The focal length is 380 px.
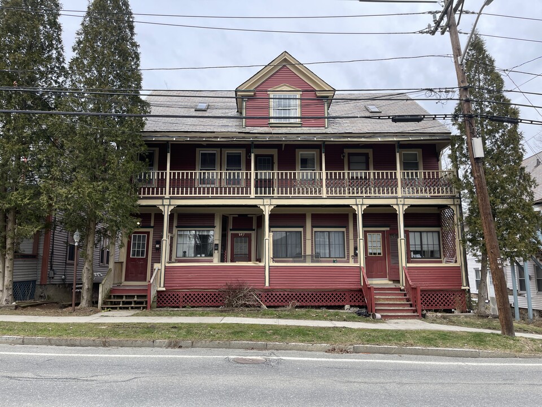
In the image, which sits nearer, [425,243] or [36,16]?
[36,16]

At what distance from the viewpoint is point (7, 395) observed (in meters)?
4.97

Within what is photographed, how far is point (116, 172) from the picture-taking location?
44.5 ft

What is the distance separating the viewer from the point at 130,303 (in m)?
14.9

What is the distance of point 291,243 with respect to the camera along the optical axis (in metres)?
17.6

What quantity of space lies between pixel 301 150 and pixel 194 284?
7.88 metres

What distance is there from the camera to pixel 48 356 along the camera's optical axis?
23.9ft

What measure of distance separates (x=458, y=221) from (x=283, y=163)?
7967mm

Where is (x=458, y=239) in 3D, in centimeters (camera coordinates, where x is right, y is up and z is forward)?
(766, -146, 1547)

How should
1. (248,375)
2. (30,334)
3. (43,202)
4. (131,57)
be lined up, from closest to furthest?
(248,375)
(30,334)
(43,202)
(131,57)

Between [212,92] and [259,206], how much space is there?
11.9m

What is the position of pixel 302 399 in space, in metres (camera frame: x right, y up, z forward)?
(0.42, -2.62, 5.06)

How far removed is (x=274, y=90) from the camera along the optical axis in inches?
681

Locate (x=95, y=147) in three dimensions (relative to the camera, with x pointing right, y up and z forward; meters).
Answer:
(-6.29, 2.00, 13.62)

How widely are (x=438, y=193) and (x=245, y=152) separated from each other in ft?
28.9

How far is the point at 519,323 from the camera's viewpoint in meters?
13.8

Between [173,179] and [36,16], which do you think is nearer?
[36,16]

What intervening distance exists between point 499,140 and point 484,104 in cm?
144

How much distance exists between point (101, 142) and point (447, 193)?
14007 mm

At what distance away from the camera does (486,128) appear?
550 inches

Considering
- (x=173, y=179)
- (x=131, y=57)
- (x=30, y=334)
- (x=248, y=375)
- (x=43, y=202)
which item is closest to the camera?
(x=248, y=375)

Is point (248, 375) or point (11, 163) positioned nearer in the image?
point (248, 375)

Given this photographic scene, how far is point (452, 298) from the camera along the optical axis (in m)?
15.1
